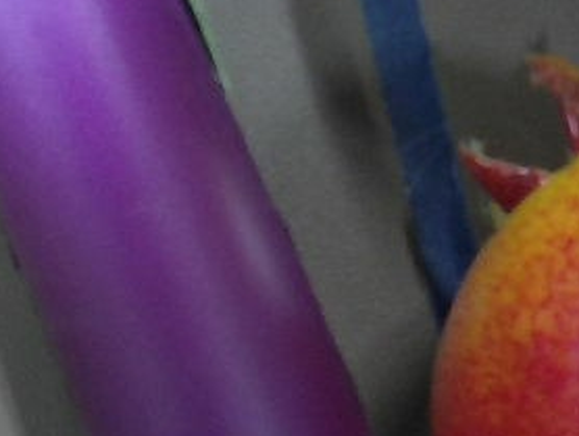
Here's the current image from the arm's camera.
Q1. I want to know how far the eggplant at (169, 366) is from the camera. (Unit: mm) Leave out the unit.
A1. 124

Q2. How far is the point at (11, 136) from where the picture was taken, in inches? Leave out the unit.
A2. 5.1

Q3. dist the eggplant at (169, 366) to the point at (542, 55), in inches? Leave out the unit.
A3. 3.5

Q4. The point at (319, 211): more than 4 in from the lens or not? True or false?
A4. True

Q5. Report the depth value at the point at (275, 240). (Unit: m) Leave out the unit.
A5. 0.133

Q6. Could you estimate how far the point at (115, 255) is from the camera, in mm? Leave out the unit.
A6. 125

